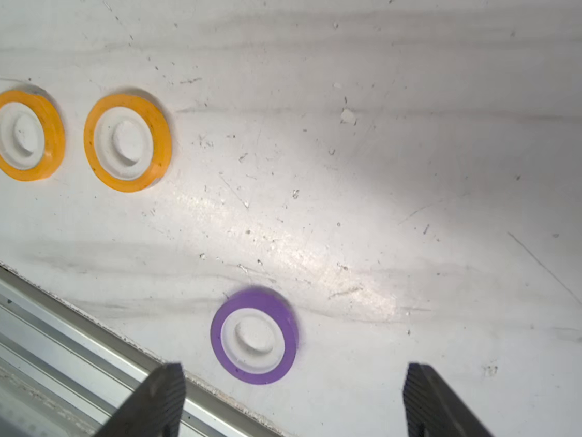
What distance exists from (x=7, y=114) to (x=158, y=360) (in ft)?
0.58

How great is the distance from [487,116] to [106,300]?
24.9 centimetres

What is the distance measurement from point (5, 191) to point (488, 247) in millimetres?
302

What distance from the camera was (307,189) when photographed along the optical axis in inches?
7.47

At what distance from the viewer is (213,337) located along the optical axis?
0.22 meters

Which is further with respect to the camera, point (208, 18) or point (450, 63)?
point (208, 18)

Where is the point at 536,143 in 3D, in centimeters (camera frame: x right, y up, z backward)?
(11.6, 3.3, -16.0)

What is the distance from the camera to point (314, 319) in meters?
0.21

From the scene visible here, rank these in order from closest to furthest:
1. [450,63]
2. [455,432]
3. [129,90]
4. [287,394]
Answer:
[455,432]
[450,63]
[129,90]
[287,394]

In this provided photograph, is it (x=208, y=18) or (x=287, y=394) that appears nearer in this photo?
(x=208, y=18)

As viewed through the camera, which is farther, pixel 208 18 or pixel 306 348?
pixel 306 348

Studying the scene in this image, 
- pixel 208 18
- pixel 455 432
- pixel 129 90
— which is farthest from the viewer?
pixel 129 90

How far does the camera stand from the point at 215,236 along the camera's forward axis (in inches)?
8.25

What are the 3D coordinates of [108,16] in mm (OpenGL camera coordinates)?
(-105, 108, -192)

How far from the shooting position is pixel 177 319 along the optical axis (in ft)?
0.75

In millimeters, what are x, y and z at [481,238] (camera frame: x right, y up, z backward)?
(96, -9, -175)

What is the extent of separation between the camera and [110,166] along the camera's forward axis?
0.21 m

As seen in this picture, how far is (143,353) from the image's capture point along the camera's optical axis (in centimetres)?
24.3

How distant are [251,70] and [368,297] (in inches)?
5.21

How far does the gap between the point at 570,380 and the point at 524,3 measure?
17.4 cm

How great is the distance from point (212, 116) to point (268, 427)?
0.18 meters

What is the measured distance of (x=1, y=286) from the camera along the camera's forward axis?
260 millimetres

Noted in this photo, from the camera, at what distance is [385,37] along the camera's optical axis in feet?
0.54
